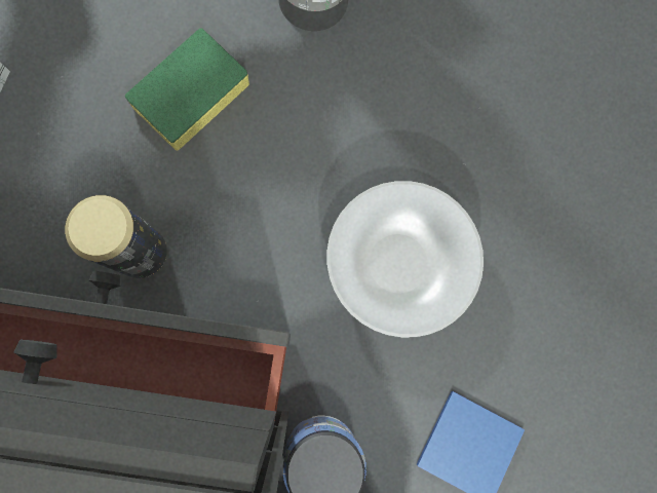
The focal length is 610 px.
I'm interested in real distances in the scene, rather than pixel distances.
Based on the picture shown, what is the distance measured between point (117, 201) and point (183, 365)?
183 mm

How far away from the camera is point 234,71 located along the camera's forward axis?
61.4 centimetres

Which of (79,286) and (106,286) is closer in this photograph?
(106,286)

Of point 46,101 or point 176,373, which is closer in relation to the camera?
point 176,373

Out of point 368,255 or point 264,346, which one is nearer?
point 264,346

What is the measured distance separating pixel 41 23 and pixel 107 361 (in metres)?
0.36

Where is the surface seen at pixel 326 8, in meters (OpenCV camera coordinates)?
(-0.002, -0.241, 0.617)

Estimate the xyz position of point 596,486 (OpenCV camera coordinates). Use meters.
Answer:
(0.263, 0.235, 0.596)

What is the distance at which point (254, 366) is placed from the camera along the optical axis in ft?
1.93

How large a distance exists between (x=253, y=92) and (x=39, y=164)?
23.0 cm

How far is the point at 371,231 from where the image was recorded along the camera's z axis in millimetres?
618

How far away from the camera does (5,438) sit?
0.26 meters

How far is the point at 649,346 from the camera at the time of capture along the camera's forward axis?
0.62 metres

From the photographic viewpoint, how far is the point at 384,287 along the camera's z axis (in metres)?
0.61

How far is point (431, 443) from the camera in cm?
58.7

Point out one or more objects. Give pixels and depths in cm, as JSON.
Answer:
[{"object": "can", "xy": [115, 237], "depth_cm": 47.7}, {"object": "sponge", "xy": [188, 88], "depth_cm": 60.8}, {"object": "bowl", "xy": [404, 259], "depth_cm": 61.8}, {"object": "jar", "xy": [323, 458], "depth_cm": 49.0}]

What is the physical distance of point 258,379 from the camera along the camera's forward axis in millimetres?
587

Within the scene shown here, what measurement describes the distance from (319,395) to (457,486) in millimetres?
156
